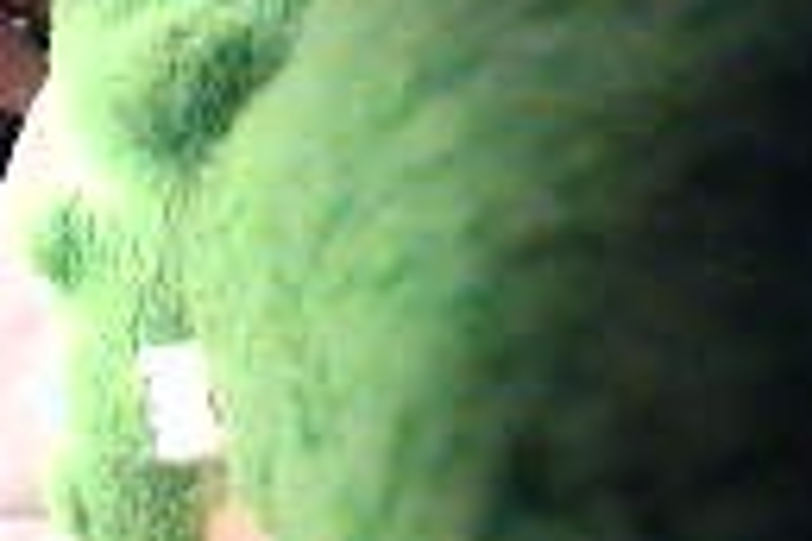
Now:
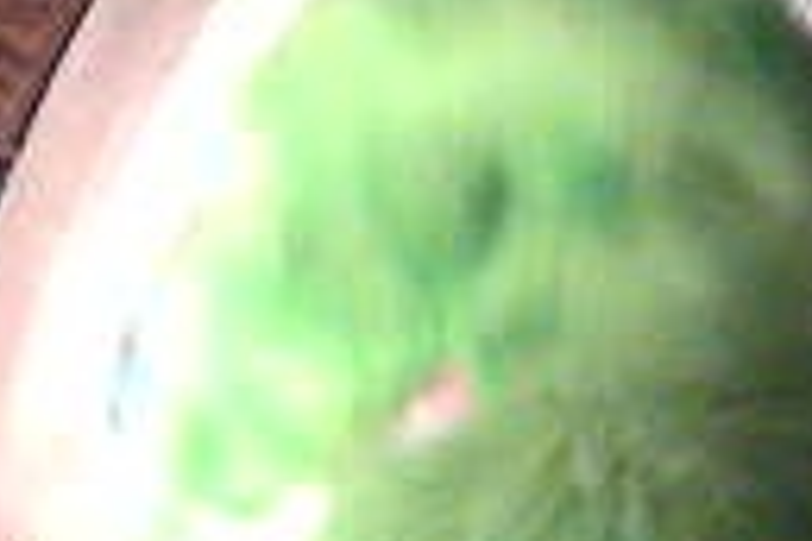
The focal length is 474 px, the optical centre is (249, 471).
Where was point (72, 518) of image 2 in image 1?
out of view
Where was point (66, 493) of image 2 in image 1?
out of view
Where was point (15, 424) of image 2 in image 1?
out of view
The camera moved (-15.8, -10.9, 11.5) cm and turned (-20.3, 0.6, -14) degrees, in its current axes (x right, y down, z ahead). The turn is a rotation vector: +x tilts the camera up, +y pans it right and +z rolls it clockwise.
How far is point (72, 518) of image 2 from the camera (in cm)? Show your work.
Match in image 1: out of view, so can't triangulate
Estimated depth ~ 178.1 cm
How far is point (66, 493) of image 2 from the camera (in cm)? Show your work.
Match in image 1: out of view, so can't triangulate
Estimated depth ~ 178.1 cm
